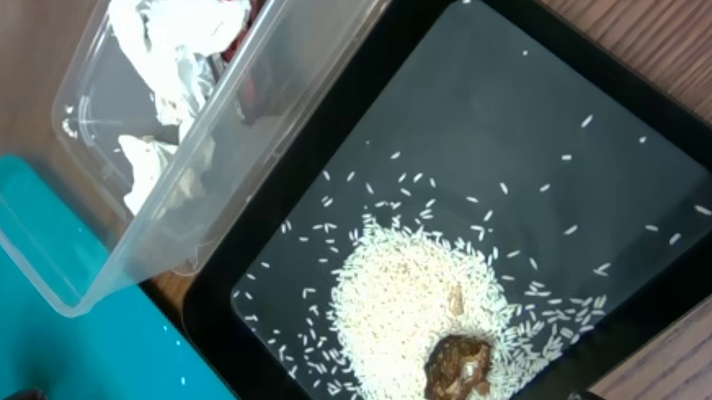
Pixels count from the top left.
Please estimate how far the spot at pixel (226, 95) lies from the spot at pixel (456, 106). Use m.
0.127 meters.
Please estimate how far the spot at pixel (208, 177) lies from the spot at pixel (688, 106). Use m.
0.234 meters.
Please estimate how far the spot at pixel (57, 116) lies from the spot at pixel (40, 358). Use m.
0.228 meters.
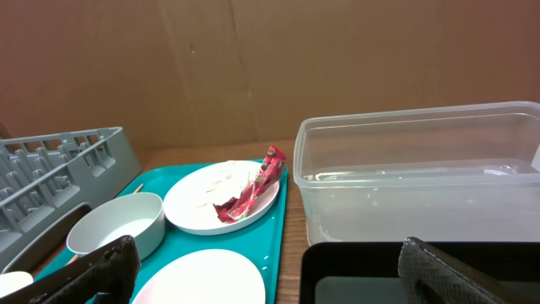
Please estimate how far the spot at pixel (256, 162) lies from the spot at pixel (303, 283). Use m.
0.297 meters.
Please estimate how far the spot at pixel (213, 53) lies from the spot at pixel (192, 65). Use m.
0.056 meters.
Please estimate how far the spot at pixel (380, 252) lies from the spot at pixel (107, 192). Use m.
0.469 meters.
